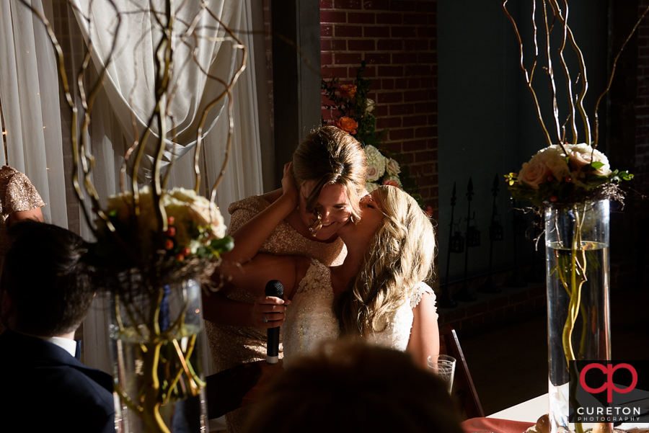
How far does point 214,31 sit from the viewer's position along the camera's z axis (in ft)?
10.3

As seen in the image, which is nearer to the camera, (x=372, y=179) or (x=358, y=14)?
(x=372, y=179)

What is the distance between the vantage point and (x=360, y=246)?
77.3 inches

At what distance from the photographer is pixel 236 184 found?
3.45 metres

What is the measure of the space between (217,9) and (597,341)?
8.73 ft

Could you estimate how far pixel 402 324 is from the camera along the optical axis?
185 cm

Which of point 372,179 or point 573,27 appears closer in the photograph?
point 372,179

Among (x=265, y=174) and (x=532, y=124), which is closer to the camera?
(x=265, y=174)

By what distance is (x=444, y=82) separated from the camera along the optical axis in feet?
15.3

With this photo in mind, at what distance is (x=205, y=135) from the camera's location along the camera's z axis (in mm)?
3268

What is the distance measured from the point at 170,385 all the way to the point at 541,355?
3.96m

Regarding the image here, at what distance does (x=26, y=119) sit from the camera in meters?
2.73

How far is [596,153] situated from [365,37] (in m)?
3.01

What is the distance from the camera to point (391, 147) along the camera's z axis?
420cm

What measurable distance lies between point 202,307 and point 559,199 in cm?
138

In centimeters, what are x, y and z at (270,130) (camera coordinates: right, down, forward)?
(-31, -51, 361)

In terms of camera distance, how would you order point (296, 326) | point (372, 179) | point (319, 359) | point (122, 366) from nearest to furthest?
1. point (319, 359)
2. point (122, 366)
3. point (296, 326)
4. point (372, 179)

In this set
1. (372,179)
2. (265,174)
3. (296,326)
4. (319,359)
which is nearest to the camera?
(319,359)

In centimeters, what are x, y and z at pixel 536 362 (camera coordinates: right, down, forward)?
(143, 98, 416)

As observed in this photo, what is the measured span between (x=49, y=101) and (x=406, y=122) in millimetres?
2350

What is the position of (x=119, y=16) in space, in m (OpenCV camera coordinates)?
(-0.23, -0.23, 0.70)

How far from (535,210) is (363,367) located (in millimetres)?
856

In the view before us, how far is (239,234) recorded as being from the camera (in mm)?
2123
